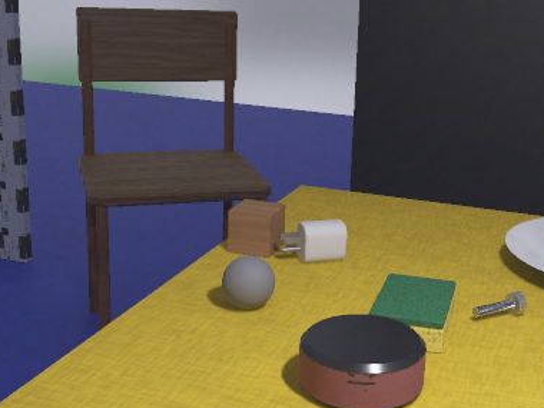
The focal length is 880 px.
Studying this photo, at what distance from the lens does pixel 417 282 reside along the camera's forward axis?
0.707 meters

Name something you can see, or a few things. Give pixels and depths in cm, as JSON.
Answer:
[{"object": "plug", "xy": [318, 241], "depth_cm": 80.6}, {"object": "sponge", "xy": [418, 305], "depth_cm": 66.2}, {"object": "block", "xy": [255, 228], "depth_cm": 82.6}]

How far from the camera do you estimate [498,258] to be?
2.755ft

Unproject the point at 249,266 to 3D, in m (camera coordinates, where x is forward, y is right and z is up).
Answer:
(0.698, -0.017, -0.050)

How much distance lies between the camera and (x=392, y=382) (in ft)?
1.813

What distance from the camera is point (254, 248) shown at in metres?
0.832

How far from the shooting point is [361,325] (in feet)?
1.985

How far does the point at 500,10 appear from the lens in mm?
1183

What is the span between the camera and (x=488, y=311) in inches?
27.29

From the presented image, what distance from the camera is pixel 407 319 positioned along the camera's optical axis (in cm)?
64.1

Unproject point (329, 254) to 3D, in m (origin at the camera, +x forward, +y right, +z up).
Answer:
(0.813, 0.054, -0.047)
